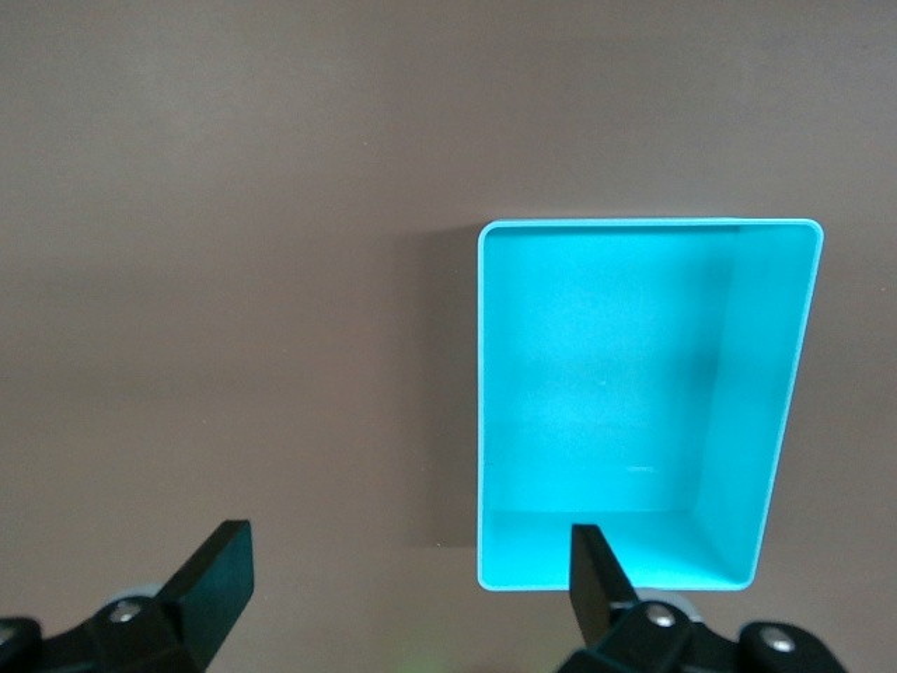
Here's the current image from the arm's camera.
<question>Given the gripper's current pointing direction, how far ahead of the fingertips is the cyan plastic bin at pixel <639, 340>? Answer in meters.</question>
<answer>0.347 meters.</answer>
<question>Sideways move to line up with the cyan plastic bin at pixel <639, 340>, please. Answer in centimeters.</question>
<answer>About 19.0 centimeters right, I think.</answer>
